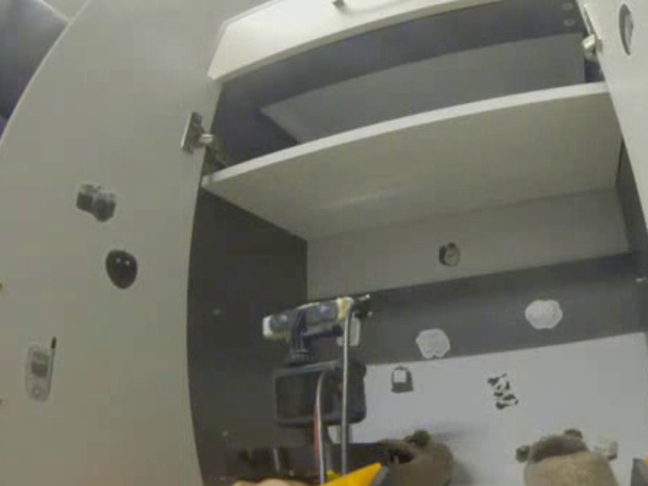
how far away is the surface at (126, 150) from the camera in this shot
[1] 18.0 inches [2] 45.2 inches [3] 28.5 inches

1

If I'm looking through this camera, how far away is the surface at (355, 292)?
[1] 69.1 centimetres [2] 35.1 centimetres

1

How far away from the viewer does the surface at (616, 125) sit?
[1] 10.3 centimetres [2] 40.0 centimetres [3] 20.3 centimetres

2

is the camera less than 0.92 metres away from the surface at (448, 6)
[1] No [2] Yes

2

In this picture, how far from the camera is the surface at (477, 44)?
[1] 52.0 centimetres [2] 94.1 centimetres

1

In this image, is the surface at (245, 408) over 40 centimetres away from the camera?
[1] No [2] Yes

2

